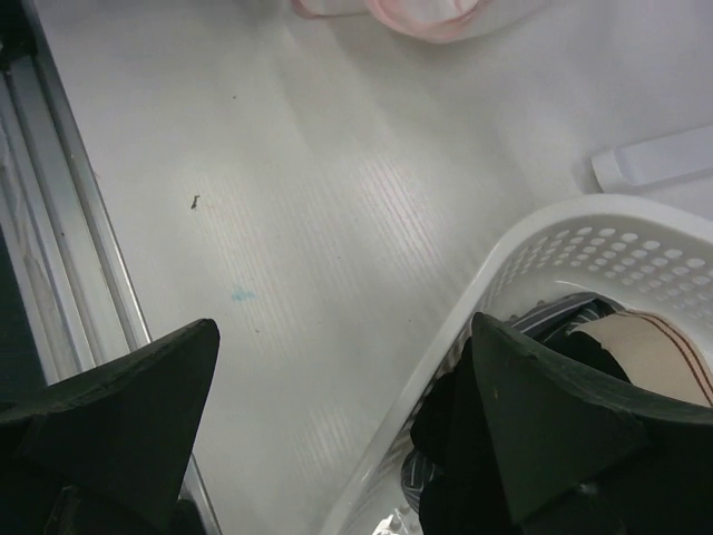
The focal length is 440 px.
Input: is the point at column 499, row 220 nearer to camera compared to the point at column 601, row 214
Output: No
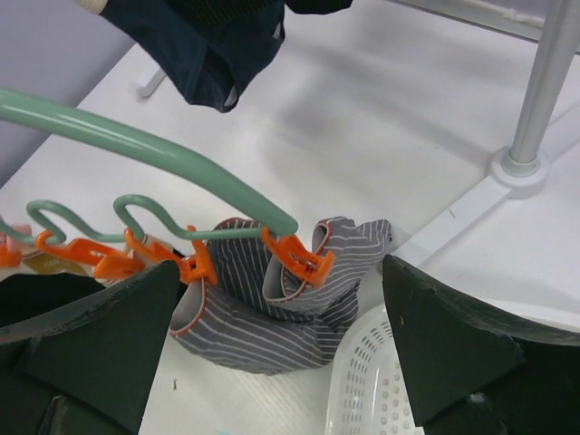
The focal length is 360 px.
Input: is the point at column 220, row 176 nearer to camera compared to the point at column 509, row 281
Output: Yes
